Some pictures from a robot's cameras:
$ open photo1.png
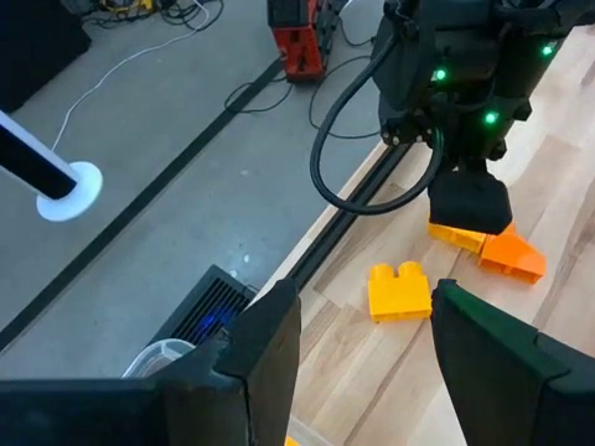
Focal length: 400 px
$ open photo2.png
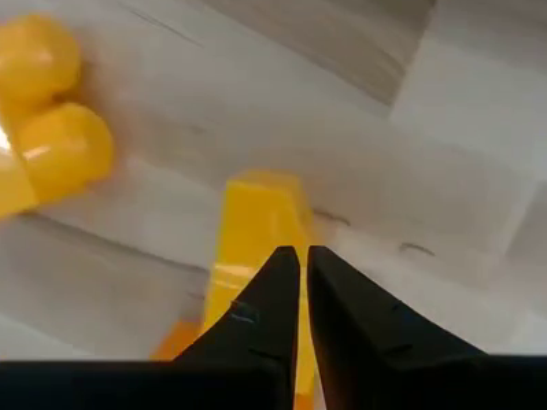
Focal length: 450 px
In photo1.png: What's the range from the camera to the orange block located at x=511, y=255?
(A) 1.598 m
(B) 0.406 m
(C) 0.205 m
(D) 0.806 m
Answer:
(B)
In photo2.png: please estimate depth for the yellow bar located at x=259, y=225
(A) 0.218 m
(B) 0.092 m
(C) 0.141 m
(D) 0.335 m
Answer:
(C)
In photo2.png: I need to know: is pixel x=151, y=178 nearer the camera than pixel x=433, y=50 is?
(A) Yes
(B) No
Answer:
(B)
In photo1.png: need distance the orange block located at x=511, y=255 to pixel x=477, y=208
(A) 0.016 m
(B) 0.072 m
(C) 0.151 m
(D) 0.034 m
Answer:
(C)
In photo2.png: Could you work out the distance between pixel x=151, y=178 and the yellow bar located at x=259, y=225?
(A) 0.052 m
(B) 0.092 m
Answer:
(A)
